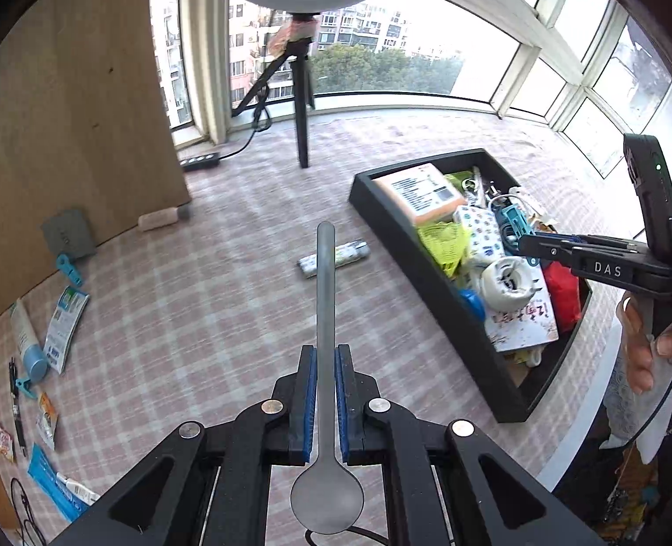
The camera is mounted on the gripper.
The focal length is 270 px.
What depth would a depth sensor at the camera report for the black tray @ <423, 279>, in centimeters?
~28.5 cm
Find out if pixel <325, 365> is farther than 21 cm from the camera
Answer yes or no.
no
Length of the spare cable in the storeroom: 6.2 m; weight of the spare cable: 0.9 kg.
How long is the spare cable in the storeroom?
The spare cable in the storeroom is 6.2 m long.
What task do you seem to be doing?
Picking up or moving a spoon
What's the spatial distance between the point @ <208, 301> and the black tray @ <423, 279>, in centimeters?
~23.1 cm
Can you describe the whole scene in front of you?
You are holding a grey spoon in your black gripper above a table covered with a checked cloth. A black box full of assorted items sits to the right, and several tubes and small objects lie along the left side. Behind the table are a tripod and large windows with buildings and trees outside.
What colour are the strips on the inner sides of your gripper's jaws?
The strips are blue.
